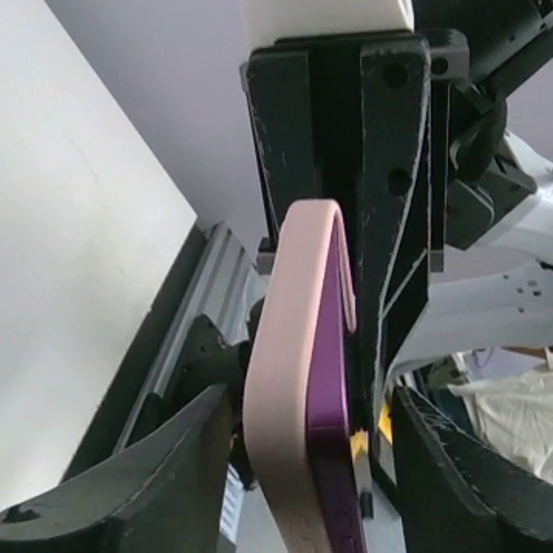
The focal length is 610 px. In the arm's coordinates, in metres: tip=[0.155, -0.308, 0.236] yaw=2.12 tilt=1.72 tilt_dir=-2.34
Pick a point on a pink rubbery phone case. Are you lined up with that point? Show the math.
Pink rubbery phone case: at (275, 394)
Where the gripper would land if lowered vertically: left of the picture
Offset right in the picture ≈ -0.027 m, ignoring height (the point only appears right of the landing spot because of the viewpoint)
Offset up in the picture ≈ -0.033 m
Picture right, in the arm's axes = (cos(yaw), sin(yaw)) = (cos(2.12), sin(2.12)) = (-0.522, 0.853)
Picture up, in the arm's axes = (-sin(yaw), cos(yaw)) = (-0.853, -0.522)
Move = offset right × picture right + offset up × picture up = -0.027 × (-0.522, 0.853) + (-0.033) × (-0.853, -0.522) = (0.042, -0.006) m
Target = tip + move = (0.155, -0.308) + (0.042, -0.006) = (0.197, -0.314) m
Distance to move = √(0.042² + (-0.006)²) = 0.042 m
Lined up (within 0.02 m)? 0.042 ≥ 0.02, so no
